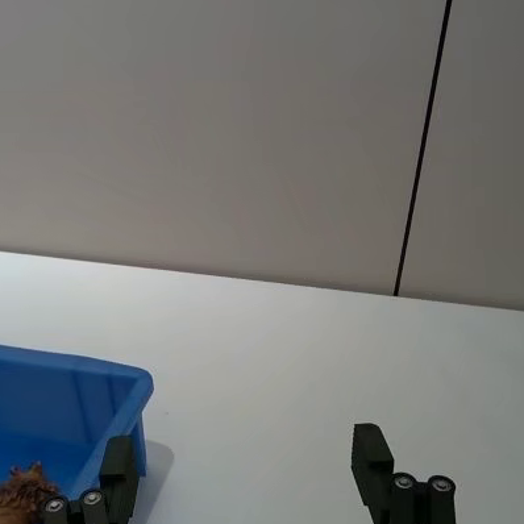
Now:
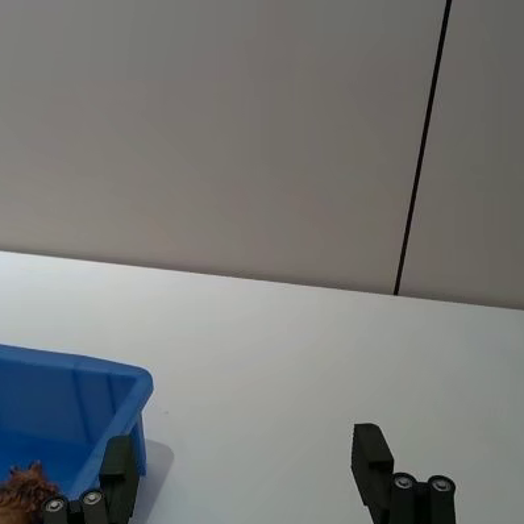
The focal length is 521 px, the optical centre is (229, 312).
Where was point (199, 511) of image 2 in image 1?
[199, 511]
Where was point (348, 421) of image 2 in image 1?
[347, 421]
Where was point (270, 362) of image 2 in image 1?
[270, 363]
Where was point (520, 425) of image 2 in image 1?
[519, 426]
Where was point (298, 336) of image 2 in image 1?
[297, 336]
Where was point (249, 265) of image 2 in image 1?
[249, 265]
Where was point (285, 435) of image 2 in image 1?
[284, 435]
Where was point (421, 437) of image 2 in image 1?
[421, 438]
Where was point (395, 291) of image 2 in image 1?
[395, 292]
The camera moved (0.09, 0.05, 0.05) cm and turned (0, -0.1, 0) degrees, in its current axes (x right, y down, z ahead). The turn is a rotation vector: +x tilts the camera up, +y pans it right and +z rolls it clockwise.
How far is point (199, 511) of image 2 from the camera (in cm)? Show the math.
In image 1: (199, 511)
Lens distortion: small
Corrected for the turn = (199, 511) rotated by (0, 0.1, 0) degrees = (200, 511)
Parallax in x = 200 - 199 = 1 px, too small to triangulate
Estimated depth: about 31.6 cm
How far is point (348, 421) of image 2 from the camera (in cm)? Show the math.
In image 1: (347, 421)
Lens distortion: small
Corrected for the turn = (347, 421) rotated by (0, 0.1, 0) degrees = (348, 421)
Parallax in x = 348 - 348 = 0 px, too small to triangulate
Estimated depth: about 37.8 cm
